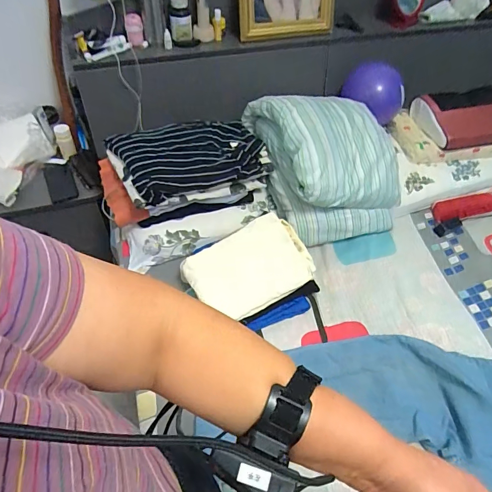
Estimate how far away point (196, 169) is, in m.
1.01
